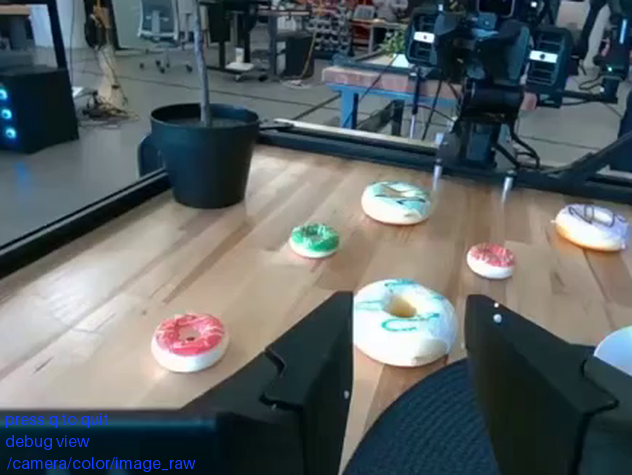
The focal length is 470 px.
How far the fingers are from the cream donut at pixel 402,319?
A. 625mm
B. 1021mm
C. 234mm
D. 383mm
C.
